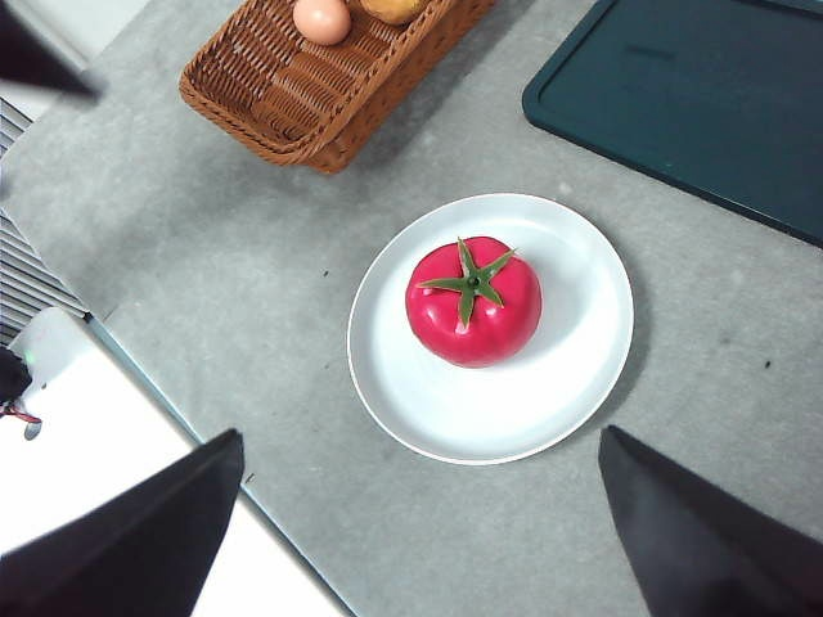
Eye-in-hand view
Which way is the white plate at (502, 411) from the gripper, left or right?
Right.

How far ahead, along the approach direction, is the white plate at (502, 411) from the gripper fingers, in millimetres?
204 millimetres.

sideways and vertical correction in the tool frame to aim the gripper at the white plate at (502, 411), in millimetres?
49 millimetres right and 117 millimetres down.

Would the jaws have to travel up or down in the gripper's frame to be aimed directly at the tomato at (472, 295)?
Down.

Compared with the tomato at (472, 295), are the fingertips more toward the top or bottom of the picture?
Bottom.

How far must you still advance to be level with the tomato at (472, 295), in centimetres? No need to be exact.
20 centimetres.

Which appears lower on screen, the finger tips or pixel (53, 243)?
The finger tips.

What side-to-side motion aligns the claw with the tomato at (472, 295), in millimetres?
28 millimetres right.

